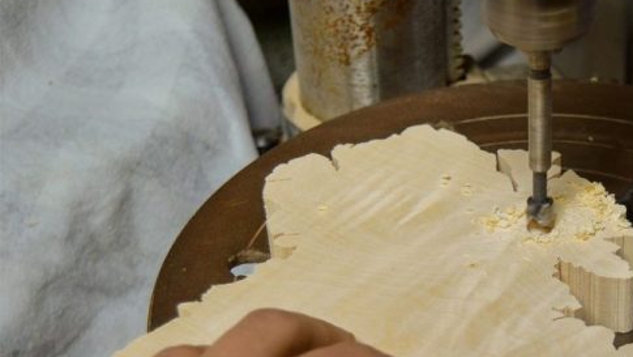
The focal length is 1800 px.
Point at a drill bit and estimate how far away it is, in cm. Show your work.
Pixel: (539, 137)
Opposite edges: (539, 52), (540, 228)
Size in the image = sqrt((540 - 539)^2 + (228 - 52)^2) = 176 px
Physical size ≈ 7.5 cm
Distance from the camera = focal length * physical size / size in the image = 1800 * 7.5 / 176 = 76.7 cm
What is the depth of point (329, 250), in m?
0.810
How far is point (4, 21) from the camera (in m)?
1.110
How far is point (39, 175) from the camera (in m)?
1.070
